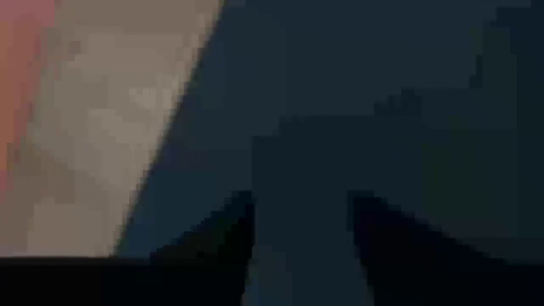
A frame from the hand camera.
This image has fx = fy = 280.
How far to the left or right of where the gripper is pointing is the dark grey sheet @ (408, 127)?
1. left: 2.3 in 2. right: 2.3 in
2.

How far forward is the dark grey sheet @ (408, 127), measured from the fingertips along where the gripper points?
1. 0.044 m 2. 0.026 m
1.

